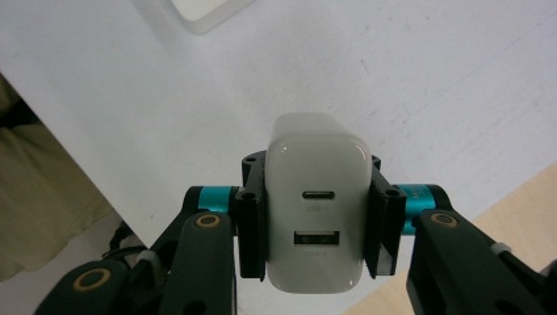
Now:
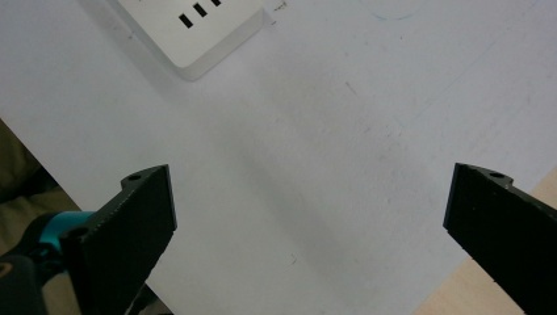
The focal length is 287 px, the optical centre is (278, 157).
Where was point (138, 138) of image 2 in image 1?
[135, 90]
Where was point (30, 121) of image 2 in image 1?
[14, 54]
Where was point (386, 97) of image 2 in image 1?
[399, 81]
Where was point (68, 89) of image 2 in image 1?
[58, 24]
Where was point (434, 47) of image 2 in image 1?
[458, 34]
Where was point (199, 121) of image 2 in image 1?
[202, 80]
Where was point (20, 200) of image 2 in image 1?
[1, 129]
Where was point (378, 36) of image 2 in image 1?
[405, 12]
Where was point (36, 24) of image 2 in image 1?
out of view
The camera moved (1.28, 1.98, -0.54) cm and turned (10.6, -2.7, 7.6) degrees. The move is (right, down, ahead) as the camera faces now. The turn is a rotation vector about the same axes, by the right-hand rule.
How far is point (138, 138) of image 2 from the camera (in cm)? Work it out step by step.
Match in image 1: (135, 90)
Lens distortion: small
With the camera's turn undone = (135, 90) rotated by (-10.6, 2.7, -7.6) degrees = (150, 163)
Disparity in y = 163 - 138 = 25 px
Pixels from centre = 163 - 157 = 6 px
Depth = (focal length * move down - pixels from centre * move ahead) / disparity = (287 * 1.98 - 6 * (-0.54)) / 25 = (568.26 - (-3.24)) / 25 = 571.5 / 25 = 22.9 cm
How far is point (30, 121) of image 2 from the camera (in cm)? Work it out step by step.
Match in image 1: (14, 54)
Lens distortion: small
With the camera's turn undone = (14, 54) rotated by (-10.6, 2.7, -7.6) degrees = (40, 145)
Disparity in y = 145 - 121 = 24 px
Pixels from centre = 145 - 157 = -12 px
Depth = (focal length * move down - pixels from centre * move ahead) / disparity = (287 * 1.98 - (-12) * (-0.54)) / 24 = (568.26 - 6.48) / 24 = 561.78 / 24 = 23.4 cm
